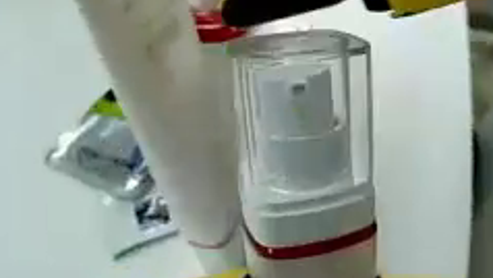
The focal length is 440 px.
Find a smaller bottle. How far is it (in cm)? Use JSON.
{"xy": [303, 84], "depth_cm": 8.0}
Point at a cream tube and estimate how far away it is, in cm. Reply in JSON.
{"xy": [175, 94], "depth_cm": 15.5}
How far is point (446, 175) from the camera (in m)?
0.265
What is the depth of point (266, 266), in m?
0.090
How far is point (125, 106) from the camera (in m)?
0.145
